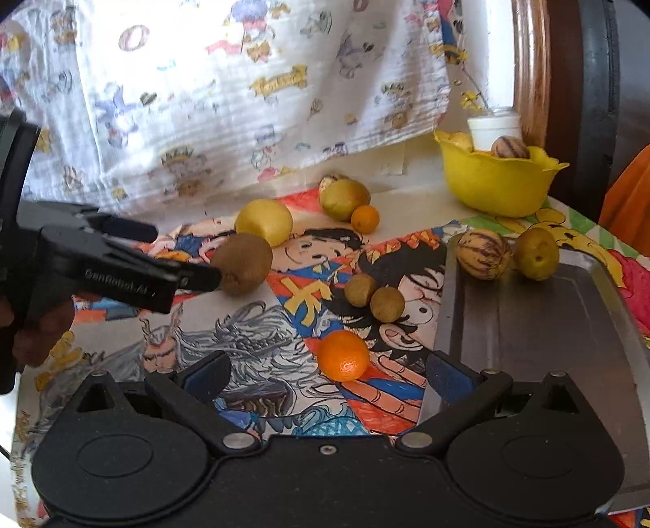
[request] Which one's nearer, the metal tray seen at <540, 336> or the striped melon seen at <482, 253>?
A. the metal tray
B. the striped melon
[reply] A.
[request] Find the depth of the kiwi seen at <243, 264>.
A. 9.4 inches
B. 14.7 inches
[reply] A.
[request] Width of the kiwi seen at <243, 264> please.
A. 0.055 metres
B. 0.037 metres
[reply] A.
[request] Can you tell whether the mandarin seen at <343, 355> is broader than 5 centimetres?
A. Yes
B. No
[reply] B.
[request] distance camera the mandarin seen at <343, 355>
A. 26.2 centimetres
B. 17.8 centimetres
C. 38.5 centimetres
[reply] B.
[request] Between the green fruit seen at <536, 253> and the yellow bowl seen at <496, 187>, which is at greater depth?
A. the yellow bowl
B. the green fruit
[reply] A.
